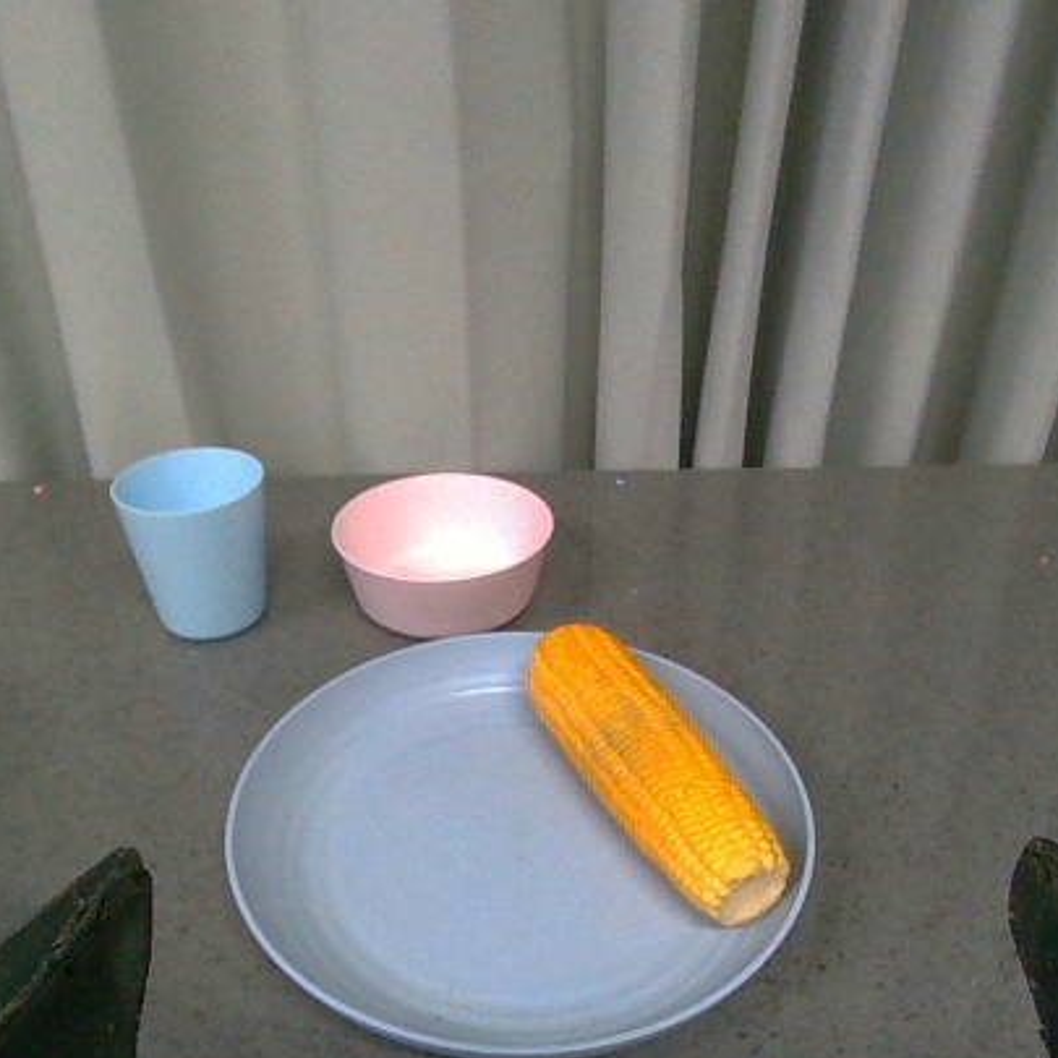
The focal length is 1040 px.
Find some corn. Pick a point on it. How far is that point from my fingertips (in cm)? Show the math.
Where the fingertips would meet: at (573, 872), depth ≈ 10.0 cm
Corn: at (654, 766), depth ≈ 39.7 cm
Ahead = object depth − fingertip depth = 39.7 − 10.0 = 29.7 cm
Right of the fingertips ≈ 5.4 cm
Down from the fingertips ≈ 2.6 cm
Distance = √(ahead² + right² + down²) = √(29.7² + 5.4² + 2.6²) = 30.3 cm
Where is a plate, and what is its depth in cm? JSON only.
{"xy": [416, 876], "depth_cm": 40.6}
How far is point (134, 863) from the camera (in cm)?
10.0
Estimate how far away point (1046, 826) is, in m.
0.432
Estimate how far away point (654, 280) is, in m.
0.640
